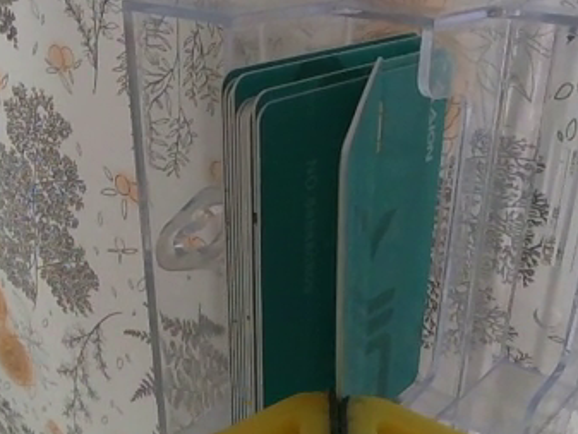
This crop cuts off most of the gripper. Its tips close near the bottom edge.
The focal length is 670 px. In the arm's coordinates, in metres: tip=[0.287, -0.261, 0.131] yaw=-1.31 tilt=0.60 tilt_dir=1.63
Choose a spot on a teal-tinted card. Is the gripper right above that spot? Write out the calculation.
Teal-tinted card: at (391, 155)
Spot straight below the gripper: (568, 189)
Error right in the image ~ -0.018 m
Error up in the image ~ 0.026 m
Image right, in the arm's axes = (cos(yaw), sin(yaw)) = (cos(-1.31), sin(-1.31)) = (0.258, -0.966)
Image up, in the arm's axes = (-sin(yaw), cos(yaw)) = (0.966, 0.258)
Move = error right * image right + error up * image up = -0.018 * (0.258, -0.966) + 0.026 * (0.966, 0.258) = (0.020, 0.024) m
Target = tip + move = (0.287, -0.261) + (0.020, 0.024) = (0.307, -0.237) m
Distance to move = sqrt(0.020**2 + 0.024**2) = 0.031 m
Lined up (within 0.02 m)? 0.031 >= 0.02, so no
